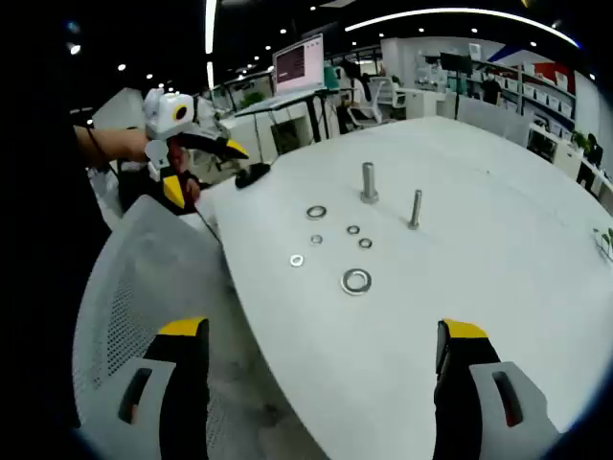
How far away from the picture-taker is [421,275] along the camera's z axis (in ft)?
0.692

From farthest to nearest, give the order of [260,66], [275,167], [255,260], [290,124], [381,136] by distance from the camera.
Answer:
[260,66], [290,124], [381,136], [275,167], [255,260]

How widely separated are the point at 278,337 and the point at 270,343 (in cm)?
1.0

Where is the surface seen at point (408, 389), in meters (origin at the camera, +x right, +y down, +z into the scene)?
(0.084, 0.137, 0.126)

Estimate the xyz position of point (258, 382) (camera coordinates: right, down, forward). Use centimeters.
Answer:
(-5.5, 14.8, 15.8)

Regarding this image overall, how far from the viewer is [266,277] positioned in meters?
0.253

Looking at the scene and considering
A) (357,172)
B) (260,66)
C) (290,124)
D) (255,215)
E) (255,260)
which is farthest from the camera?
(260,66)

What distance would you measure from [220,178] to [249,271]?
255.4cm

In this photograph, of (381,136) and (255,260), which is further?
(381,136)

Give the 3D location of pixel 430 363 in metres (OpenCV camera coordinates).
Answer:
(0.108, 0.120, 0.137)

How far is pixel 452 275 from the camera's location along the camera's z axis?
0.654 ft

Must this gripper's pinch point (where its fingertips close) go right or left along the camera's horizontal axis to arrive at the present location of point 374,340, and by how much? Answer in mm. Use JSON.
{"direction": "right", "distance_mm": 54}

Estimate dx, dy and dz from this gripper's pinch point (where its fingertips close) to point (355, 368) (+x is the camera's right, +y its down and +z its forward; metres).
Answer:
(0.035, 0.060, 0.028)

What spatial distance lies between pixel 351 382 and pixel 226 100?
492.4cm

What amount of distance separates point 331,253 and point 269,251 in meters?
0.090

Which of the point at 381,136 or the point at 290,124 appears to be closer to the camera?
the point at 381,136

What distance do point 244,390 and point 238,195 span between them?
15.61 inches

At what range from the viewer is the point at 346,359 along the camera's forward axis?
162 mm

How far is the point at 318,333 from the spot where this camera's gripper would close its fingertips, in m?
0.072

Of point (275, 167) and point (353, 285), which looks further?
point (275, 167)

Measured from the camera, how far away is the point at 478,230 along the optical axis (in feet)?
0.778

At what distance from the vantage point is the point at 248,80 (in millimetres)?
3338

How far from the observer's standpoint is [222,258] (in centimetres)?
31.2

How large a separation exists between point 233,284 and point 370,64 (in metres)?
4.476

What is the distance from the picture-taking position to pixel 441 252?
0.745 ft

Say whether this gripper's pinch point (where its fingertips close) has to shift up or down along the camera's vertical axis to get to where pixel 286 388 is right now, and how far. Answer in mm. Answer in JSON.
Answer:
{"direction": "down", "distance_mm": 81}

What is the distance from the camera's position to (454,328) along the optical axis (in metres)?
0.075
